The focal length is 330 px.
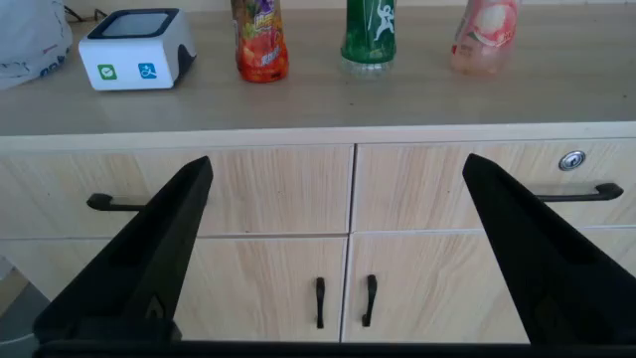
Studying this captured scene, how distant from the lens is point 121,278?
7.0 cm

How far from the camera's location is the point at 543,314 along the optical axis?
0.266 ft

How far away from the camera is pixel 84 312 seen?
2.46 inches

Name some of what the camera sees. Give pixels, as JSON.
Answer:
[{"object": "purple-capped reddish tea bottle", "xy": [261, 40]}, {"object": "green label", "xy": [369, 32]}, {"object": "white barcode scanner box", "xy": [136, 48]}, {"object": "black-capped pink-and-white bottle", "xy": [484, 36]}]
